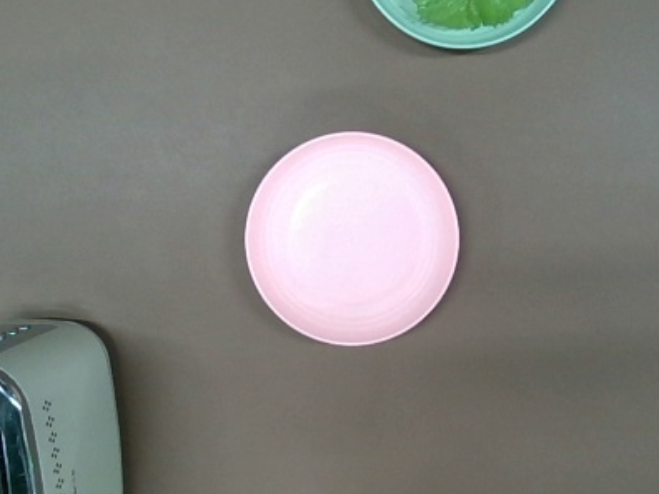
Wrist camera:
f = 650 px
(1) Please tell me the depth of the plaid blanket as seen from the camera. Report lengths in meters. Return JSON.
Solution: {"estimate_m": null}
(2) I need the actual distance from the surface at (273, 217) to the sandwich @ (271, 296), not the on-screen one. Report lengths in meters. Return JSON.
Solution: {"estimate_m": null}
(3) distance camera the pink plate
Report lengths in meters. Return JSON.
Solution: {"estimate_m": 0.624}
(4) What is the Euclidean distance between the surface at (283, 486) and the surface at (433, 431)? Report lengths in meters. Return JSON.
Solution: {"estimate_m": 0.165}
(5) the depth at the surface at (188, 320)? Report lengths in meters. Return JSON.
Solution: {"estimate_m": 0.643}
